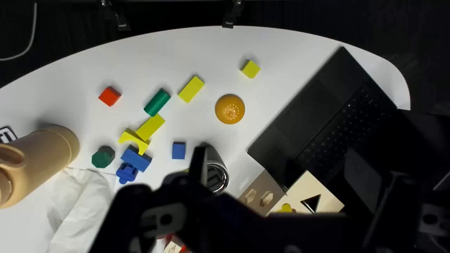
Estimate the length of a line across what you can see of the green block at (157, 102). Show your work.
Physical size ≈ 6.3 cm
Opposite edges: (148, 113), (166, 92)
Size in the image = √((166 − 148)² + (113 − 92)²) = 28 px
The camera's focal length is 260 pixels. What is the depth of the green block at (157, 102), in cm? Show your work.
Distance = focal length × physical size ÷ size in the image = 260 × 6.3 ÷ 28 = 58.5 cm
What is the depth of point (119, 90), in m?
0.573
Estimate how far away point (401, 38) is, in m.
1.442
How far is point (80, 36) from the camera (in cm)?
127.0
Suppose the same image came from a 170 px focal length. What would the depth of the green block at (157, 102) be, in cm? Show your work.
Distance = focal length × physical size ÷ size in the image = 170 × 6.3 ÷ 28 = 38.2 cm
